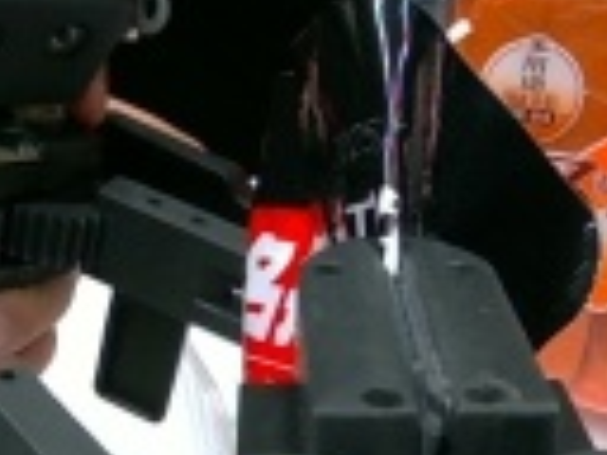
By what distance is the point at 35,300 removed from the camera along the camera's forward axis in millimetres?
218

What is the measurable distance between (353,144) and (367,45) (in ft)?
0.054

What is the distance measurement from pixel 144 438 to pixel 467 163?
10.25 inches

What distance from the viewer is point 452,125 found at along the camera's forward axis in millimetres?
153

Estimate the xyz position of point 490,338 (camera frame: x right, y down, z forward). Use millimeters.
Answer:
(16, 9, 87)

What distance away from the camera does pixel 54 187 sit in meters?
0.213

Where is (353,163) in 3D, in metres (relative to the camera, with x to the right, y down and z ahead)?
(0.007, -0.009, 0.144)

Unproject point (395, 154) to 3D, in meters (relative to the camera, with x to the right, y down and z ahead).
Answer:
(0.013, -0.010, 0.143)

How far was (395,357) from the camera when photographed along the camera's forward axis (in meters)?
0.086

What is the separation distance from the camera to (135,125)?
23.1 centimetres

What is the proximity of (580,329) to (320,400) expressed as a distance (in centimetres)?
29.3

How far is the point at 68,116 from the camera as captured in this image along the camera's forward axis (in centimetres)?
22.5

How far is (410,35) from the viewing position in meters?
0.151

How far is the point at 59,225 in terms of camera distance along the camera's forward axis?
20.7 centimetres

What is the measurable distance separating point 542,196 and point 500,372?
0.283 ft

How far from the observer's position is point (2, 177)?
0.667ft
